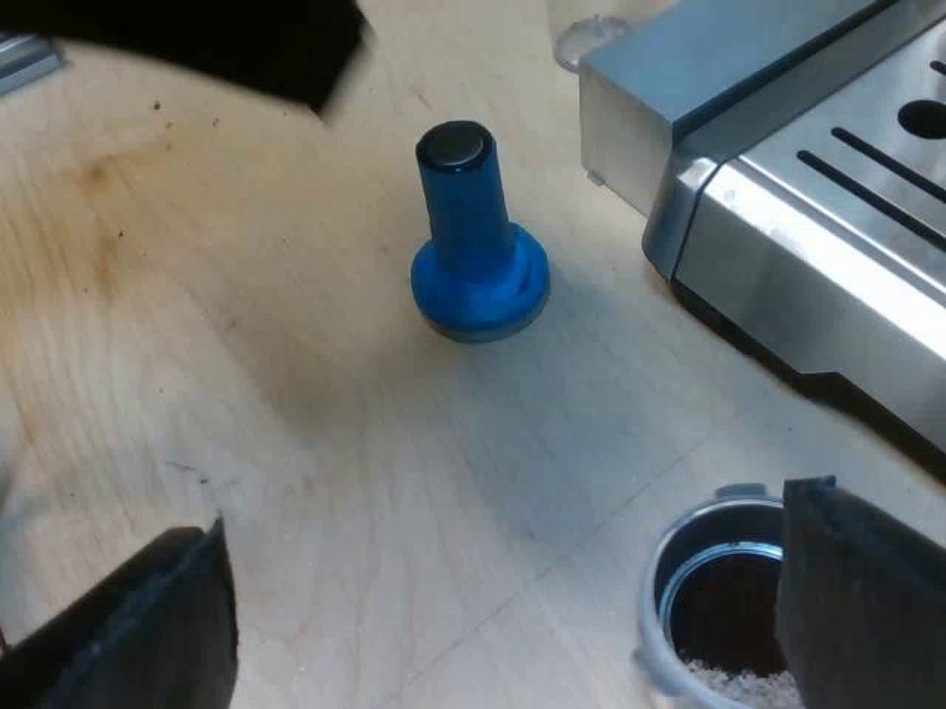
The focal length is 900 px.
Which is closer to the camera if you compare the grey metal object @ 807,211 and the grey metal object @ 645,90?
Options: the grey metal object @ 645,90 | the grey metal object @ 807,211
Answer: the grey metal object @ 807,211
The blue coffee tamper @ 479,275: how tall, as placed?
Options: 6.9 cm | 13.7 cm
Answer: 6.9 cm
